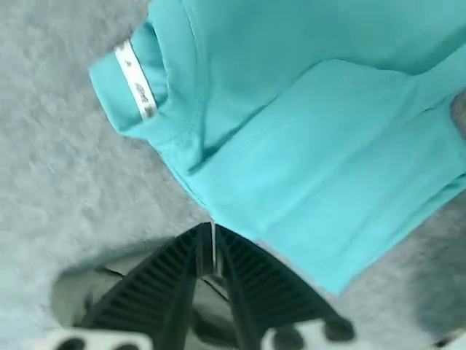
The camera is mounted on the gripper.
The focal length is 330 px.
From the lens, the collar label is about 19.6 cm away.
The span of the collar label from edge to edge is 1.2 cm.
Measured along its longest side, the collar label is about 4.5 cm.
